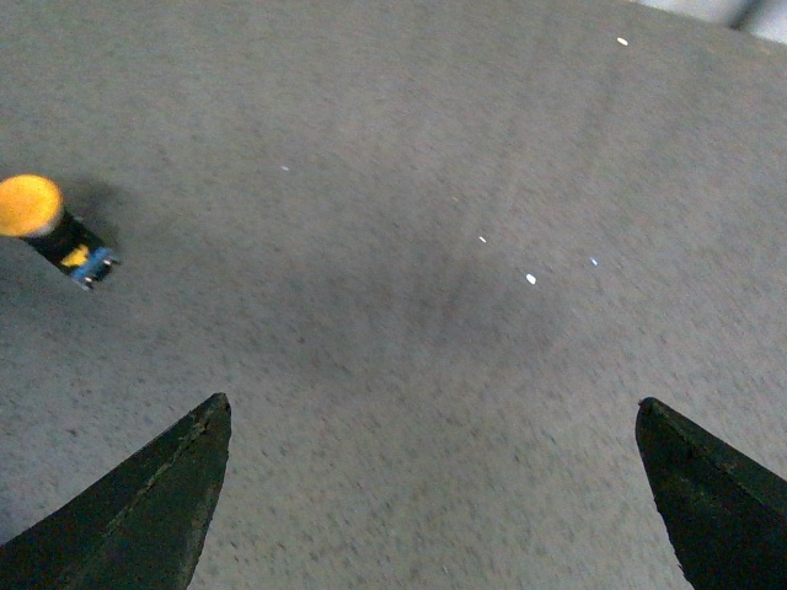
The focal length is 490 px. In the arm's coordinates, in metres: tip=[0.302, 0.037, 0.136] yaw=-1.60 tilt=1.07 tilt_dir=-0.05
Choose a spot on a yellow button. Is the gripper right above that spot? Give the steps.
Yellow button: at (31, 199)
Going straight down, the gripper lands at: (387, 521)
Gap right in the image ≈ -0.196 m
Gap up in the image ≈ 0.142 m
Image right, in the arm's axes = (cos(yaw), sin(yaw)) = (cos(-1.60), sin(-1.60)) = (-0.029, -1.000)
Image up, in the arm's axes = (-sin(yaw), cos(yaw)) = (1.000, -0.029)
Move = gap right × image right + gap up × image up = -0.196 × (-0.029, -1.000) + 0.142 × (1.000, -0.029) = (0.148, 0.192) m
Goal = tip + move = (0.302, 0.037) + (0.148, 0.192) = (0.450, 0.229) m
Length of the move = √(0.148² + 0.192²) = 0.242 m
Lined up (within 0.02 m)? 0.242 ≥ 0.02, so no
